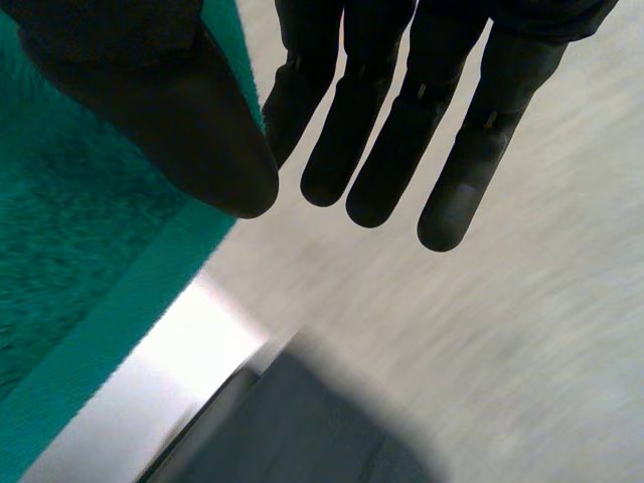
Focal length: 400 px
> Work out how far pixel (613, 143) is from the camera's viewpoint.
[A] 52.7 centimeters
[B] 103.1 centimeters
[A]
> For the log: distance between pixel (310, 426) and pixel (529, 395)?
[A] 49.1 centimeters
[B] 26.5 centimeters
[A]
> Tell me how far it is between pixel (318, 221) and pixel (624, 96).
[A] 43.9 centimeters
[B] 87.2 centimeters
[A]
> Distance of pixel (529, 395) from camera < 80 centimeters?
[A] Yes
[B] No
[A]
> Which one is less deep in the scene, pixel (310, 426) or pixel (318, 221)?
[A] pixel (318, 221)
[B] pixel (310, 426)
[B]
